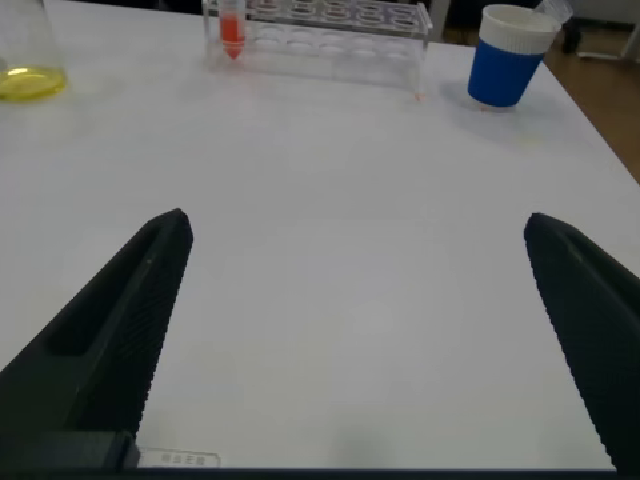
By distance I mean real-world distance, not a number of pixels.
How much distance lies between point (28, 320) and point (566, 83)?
2.770 meters

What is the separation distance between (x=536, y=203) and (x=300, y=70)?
299 millimetres

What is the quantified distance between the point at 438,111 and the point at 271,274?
293 millimetres

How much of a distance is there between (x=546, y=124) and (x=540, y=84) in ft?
0.352

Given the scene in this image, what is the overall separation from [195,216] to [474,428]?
0.228 m

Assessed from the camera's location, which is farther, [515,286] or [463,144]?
[463,144]

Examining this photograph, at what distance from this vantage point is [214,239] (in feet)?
1.003

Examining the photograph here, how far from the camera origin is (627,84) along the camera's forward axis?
2439 millimetres

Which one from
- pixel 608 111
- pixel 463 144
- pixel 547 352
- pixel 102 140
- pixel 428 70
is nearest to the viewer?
pixel 547 352

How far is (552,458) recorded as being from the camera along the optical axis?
21.4 centimetres

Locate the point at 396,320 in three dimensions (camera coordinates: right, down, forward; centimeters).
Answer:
(4.8, 5.0, 26.7)

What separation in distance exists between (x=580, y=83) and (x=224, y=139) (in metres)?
2.637

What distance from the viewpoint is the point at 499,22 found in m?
0.415

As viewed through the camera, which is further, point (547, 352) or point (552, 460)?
point (547, 352)

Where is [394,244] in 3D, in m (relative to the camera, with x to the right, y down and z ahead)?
(0.054, 0.003, 0.315)

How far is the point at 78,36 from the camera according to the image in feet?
1.745

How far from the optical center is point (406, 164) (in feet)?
1.283

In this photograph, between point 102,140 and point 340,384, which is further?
point 102,140

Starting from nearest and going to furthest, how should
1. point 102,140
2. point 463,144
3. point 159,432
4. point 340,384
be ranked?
point 159,432 < point 340,384 < point 102,140 < point 463,144

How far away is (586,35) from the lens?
9.861 ft

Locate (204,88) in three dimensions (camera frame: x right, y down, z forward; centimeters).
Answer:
(-12.2, -16.1, 46.3)

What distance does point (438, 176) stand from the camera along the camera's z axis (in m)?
0.381

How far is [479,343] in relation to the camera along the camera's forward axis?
0.260 metres
